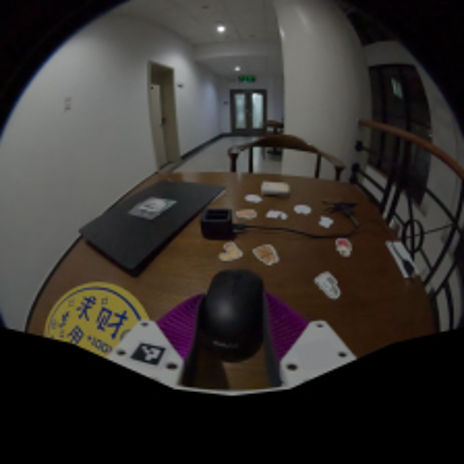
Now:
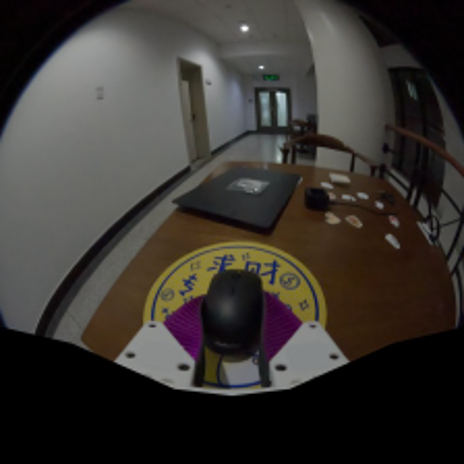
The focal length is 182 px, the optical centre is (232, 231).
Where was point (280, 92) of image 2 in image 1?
[256, 93]
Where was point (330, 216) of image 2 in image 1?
[230, 248]
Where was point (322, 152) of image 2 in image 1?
[288, 153]
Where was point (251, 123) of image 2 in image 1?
[226, 125]
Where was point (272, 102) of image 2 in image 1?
[247, 104]
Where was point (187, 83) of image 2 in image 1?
[158, 87]
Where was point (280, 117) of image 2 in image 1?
[255, 118]
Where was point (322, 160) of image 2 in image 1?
[287, 162]
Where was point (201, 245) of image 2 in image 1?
[81, 282]
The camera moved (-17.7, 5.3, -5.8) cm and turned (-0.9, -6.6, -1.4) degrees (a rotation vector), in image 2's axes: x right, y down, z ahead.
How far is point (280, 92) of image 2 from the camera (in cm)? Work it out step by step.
Match in image 1: (256, 93)
Lens distortion: too large to triangulate
Estimated depth ~ 481.0 cm
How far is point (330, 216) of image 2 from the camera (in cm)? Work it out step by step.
Match in image 1: (230, 248)
Lens distortion: too large to triangulate
Estimated depth ~ 33.8 cm
